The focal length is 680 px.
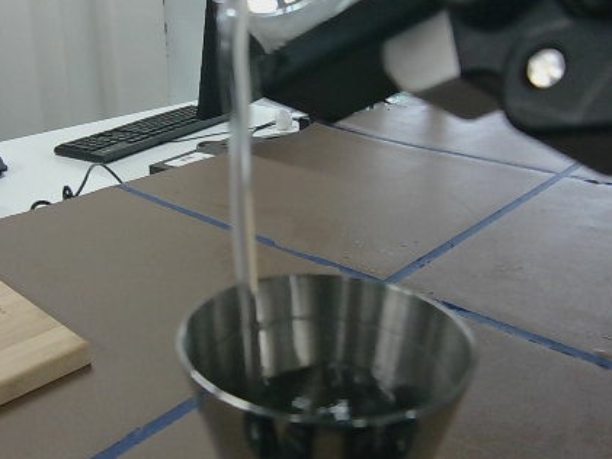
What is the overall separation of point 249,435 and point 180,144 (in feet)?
4.281

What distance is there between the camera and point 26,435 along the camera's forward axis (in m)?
0.403

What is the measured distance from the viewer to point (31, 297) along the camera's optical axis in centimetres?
56.1

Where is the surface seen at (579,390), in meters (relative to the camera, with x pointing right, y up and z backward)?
(0.177, -0.104, -0.458)

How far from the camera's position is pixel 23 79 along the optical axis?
2.672 m

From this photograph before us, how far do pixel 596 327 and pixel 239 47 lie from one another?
1.588 ft

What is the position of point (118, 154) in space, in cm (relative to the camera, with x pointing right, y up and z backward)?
(-36.3, 14.5, -128.4)

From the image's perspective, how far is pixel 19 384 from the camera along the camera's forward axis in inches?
16.98

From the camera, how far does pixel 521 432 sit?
41.7 cm

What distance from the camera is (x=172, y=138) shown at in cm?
141.2

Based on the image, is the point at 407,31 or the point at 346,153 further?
the point at 346,153

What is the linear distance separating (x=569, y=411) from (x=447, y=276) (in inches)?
7.47

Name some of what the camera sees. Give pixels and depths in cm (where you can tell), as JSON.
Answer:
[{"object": "jigger", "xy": [324, 403], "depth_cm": 17.3}, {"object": "thin clear stream", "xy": [244, 176]}]

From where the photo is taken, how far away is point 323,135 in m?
1.055

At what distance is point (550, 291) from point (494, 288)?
44mm

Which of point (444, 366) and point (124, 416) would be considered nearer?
point (444, 366)

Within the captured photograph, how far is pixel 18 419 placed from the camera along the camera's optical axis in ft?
1.361

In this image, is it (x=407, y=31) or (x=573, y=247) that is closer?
(x=407, y=31)
